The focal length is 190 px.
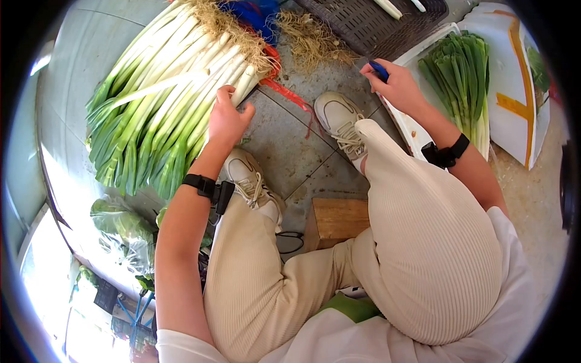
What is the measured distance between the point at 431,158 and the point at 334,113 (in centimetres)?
25.6

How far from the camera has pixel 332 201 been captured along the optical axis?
2.092ft

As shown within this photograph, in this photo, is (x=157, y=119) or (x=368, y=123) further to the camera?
(x=157, y=119)

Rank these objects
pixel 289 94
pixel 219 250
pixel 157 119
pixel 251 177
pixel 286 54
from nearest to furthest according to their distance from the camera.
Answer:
pixel 219 250 < pixel 157 119 < pixel 286 54 < pixel 289 94 < pixel 251 177

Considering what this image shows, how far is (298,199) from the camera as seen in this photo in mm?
654

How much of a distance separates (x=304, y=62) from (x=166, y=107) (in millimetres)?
356

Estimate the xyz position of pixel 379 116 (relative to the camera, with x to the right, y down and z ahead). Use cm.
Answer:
(26.3, -21.3, 48.2)

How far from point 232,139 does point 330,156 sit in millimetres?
318

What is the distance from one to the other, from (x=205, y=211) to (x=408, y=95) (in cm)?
42.4

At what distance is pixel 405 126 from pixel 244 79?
463 millimetres

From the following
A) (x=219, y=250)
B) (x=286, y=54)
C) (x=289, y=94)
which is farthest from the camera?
(x=289, y=94)

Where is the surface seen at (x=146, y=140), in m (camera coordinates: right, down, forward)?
(-0.377, -0.124, 0.367)

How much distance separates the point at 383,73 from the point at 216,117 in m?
0.331

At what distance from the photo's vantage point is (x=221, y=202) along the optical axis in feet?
1.196

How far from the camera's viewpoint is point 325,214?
58.4 cm

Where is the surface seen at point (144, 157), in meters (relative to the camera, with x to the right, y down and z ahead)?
(-0.400, -0.084, 0.389)

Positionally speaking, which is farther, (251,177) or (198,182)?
(251,177)

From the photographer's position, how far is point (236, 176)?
53.1 centimetres

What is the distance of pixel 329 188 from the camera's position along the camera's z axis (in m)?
0.637

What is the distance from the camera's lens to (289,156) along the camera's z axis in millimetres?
554

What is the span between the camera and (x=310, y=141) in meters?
0.529

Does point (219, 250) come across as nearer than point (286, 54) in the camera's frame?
Yes

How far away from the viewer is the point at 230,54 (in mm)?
296
